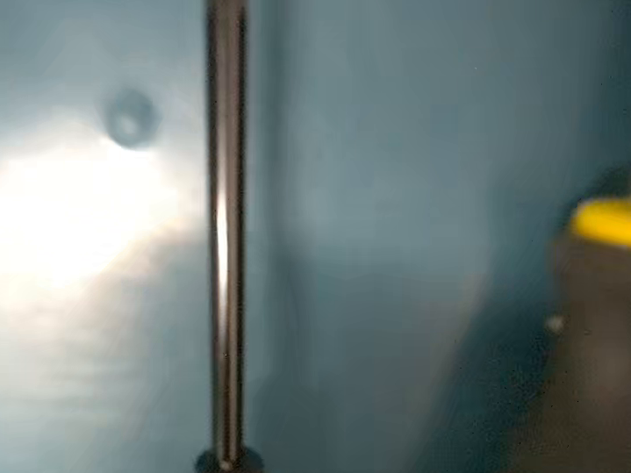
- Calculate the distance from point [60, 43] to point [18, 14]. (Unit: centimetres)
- 0.6 centimetres.
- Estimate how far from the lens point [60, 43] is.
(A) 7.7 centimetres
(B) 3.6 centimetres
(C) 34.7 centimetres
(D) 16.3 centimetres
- A
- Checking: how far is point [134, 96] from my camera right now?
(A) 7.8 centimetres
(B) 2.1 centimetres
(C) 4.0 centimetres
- A
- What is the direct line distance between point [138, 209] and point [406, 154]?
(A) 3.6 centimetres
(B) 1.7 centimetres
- A
